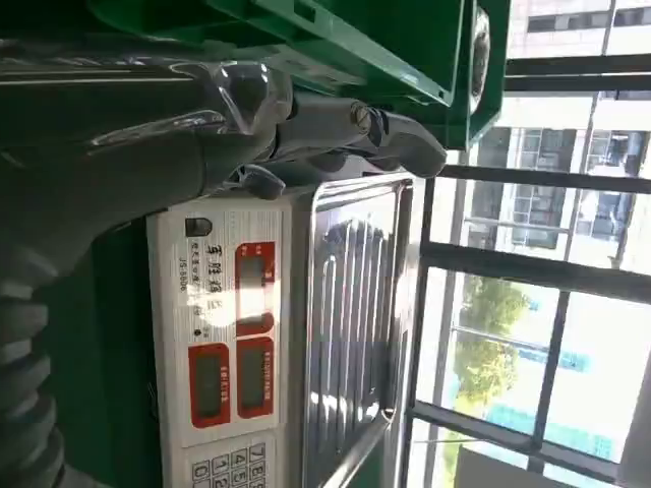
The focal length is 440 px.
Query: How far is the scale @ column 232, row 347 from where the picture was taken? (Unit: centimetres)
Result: Close to 31 cm.
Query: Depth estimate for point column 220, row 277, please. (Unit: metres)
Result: Roughly 0.29 m.
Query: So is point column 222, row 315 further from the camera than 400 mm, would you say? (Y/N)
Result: N.
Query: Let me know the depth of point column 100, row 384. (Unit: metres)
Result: 0.28 m or so.
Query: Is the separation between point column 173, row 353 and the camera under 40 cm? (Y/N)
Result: Y.
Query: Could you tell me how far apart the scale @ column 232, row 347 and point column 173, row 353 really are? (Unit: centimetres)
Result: 4 cm or so.
